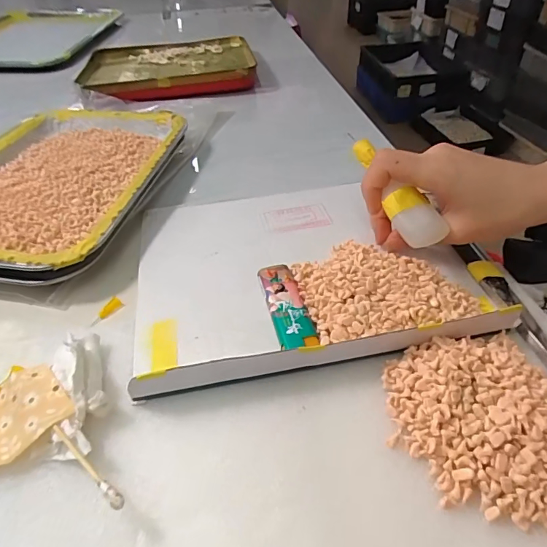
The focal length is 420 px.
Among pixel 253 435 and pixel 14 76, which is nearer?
pixel 253 435

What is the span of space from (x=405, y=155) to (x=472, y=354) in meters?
0.127

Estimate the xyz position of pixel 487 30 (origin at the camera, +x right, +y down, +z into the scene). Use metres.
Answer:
(1.008, -1.142, 1.996)

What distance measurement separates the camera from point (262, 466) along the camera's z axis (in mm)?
216

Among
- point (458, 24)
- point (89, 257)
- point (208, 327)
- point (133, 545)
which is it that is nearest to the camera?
point (133, 545)

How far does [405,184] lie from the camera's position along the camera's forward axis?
11.00 inches

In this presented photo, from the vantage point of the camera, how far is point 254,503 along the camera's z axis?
20.3 cm

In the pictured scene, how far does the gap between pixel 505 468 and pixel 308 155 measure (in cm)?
36.7

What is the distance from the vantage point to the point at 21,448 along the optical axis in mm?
210

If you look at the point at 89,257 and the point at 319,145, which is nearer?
the point at 89,257

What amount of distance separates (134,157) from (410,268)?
29.4 cm

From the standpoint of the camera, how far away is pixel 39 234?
33.4 centimetres

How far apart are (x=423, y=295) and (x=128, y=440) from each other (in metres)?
0.194

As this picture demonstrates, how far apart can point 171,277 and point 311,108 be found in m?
0.336

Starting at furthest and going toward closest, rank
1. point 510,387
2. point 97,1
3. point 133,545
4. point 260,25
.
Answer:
point 97,1 > point 260,25 > point 510,387 > point 133,545

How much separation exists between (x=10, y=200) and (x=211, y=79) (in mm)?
313

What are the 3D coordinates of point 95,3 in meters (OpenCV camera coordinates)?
(-0.460, -0.700, 1.098)

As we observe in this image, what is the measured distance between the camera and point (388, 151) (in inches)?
10.69

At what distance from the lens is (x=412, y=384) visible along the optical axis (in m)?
0.232

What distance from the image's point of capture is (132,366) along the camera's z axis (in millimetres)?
256

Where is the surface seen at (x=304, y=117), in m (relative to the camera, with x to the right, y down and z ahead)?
(0.038, -0.192, 0.524)

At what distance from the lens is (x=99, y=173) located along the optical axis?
0.396m

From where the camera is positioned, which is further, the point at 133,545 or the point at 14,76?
the point at 14,76
